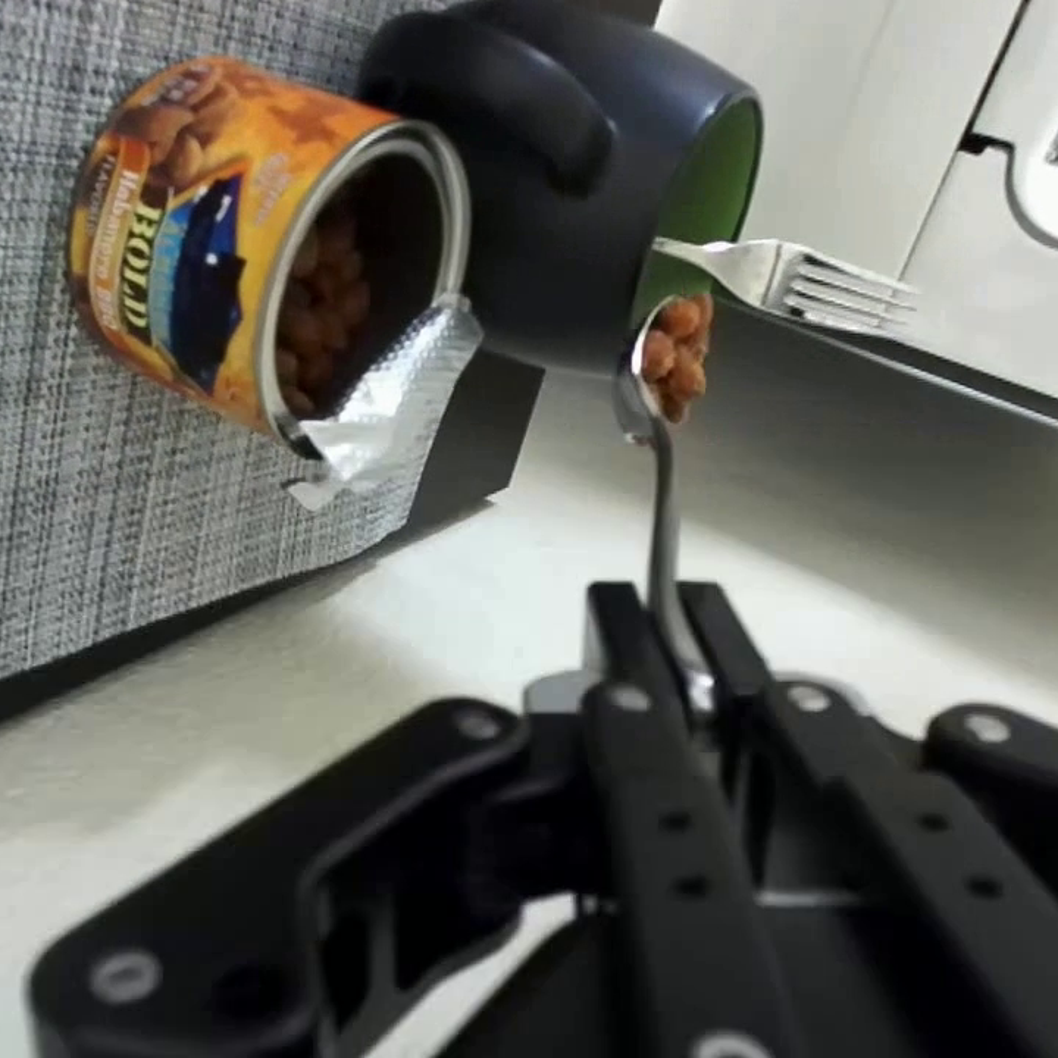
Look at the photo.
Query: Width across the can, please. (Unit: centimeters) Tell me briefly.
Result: Around 8.3 cm across.
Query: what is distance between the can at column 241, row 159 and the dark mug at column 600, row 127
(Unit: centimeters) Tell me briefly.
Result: Roughly 9.2 cm in a straight line.
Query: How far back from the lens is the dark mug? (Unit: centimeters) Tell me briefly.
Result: The camera is 26.8 cm from the dark mug.
